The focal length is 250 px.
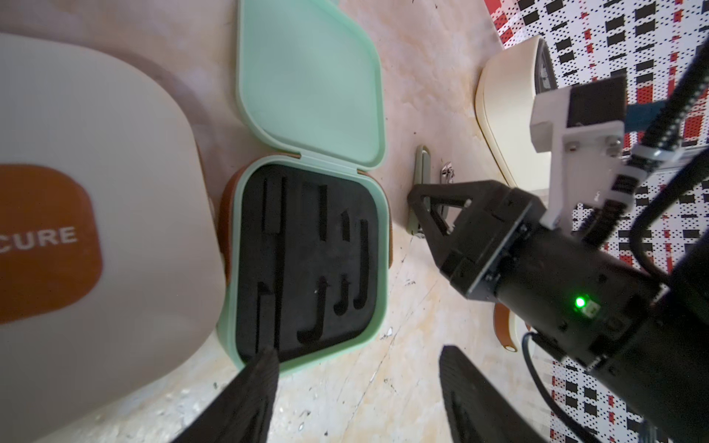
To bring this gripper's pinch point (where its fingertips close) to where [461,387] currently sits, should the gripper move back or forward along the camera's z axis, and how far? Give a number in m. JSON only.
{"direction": "back", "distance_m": 0.019}

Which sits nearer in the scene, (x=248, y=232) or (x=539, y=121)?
(x=248, y=232)

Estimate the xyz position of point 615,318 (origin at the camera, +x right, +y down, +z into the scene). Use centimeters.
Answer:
(12.2, 4.4, 11.7)

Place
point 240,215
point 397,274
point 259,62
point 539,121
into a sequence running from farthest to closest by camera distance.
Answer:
point 397,274, point 539,121, point 259,62, point 240,215

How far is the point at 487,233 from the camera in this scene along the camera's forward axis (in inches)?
6.01

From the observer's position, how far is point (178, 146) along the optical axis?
0.092 metres

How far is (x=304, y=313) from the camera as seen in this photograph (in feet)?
0.472

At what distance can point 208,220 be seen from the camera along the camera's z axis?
0.097 metres

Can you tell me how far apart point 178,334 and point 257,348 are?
0.045 m

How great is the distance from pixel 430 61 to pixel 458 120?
7.5 cm

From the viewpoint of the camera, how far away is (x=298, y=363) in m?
0.138

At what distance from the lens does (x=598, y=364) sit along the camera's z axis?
120 millimetres

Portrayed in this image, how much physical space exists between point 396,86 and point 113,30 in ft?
0.603

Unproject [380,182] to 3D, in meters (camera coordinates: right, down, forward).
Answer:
(0.020, -0.028, 0.200)

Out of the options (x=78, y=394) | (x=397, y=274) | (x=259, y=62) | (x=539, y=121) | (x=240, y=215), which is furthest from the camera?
(x=397, y=274)

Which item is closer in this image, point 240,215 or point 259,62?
point 240,215

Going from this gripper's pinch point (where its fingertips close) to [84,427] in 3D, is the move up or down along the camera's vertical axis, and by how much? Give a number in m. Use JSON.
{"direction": "down", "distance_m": 0.021}

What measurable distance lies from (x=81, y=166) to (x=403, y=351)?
22.2 cm

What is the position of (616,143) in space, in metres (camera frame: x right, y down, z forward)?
(0.150, -0.041, 0.143)

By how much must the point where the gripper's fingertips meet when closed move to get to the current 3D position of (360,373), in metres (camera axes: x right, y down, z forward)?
(0.003, 0.054, 0.085)

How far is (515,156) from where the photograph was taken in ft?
1.132

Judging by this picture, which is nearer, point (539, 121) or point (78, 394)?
point (78, 394)

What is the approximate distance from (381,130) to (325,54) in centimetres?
6.4

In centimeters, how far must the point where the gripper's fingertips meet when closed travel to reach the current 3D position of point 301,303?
5.7

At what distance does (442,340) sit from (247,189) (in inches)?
9.32

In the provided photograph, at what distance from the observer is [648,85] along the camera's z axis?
1.584ft

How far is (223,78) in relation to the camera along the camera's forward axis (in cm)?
12.5
